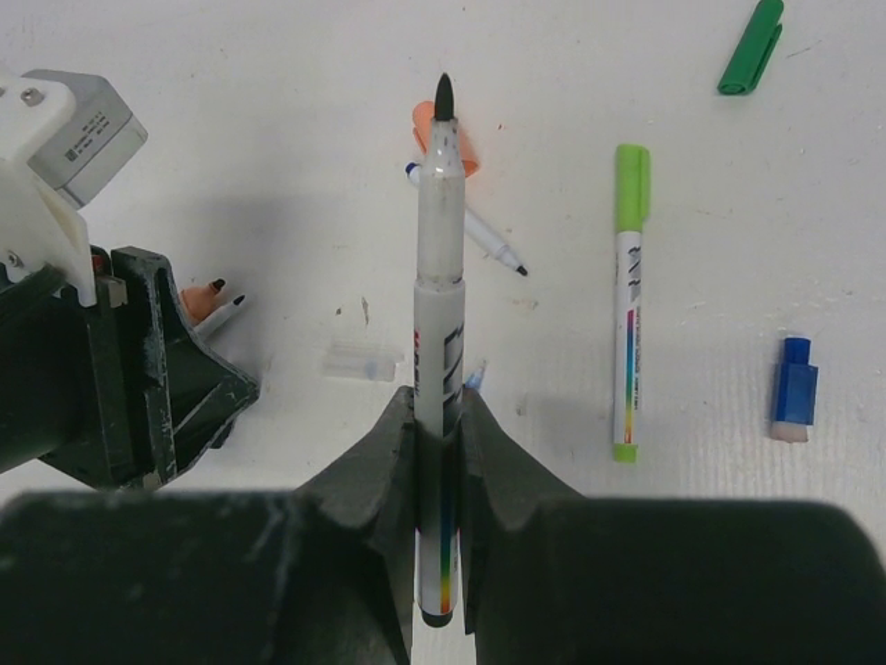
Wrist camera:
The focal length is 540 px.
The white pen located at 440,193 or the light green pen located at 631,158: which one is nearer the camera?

The white pen

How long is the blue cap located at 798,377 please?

About 3.3 centimetres

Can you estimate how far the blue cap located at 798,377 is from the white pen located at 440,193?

About 17.8 centimetres

